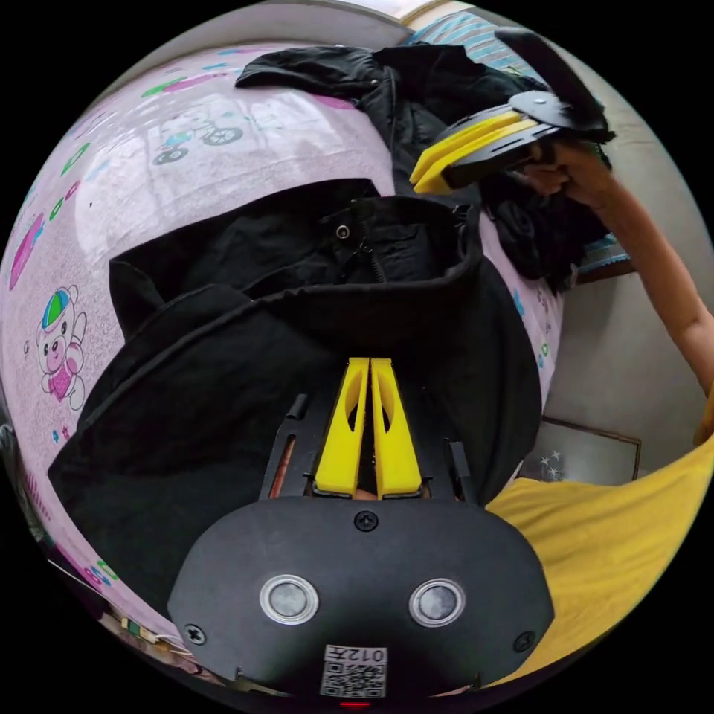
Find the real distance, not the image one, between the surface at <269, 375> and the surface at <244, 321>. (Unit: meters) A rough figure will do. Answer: 0.03 m.
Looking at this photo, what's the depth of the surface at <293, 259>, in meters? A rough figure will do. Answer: 0.16 m.
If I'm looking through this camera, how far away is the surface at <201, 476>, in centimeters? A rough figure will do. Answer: 10 cm.
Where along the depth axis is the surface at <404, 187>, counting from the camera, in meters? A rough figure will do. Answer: 0.24 m.
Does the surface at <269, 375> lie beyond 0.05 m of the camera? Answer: Yes.
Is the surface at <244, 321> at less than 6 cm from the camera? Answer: No.
